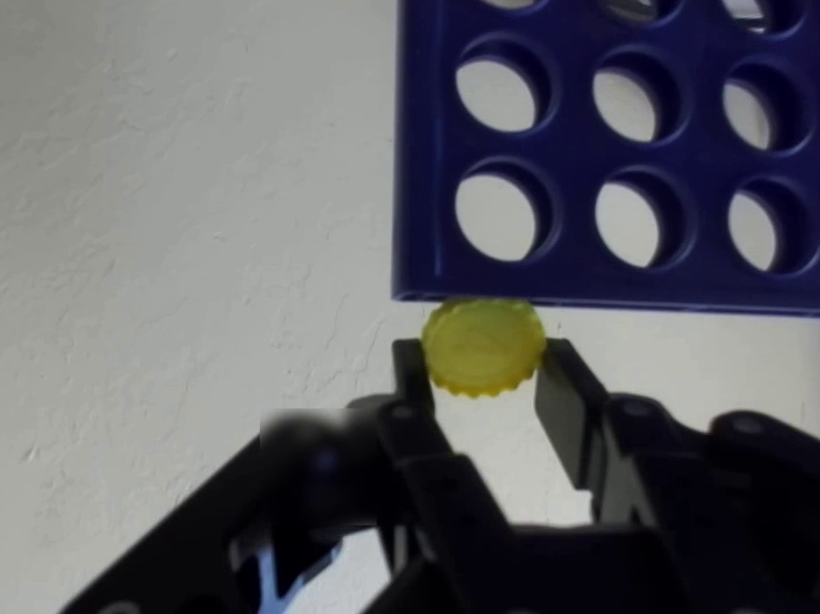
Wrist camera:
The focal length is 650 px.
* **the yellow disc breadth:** 0.030 m
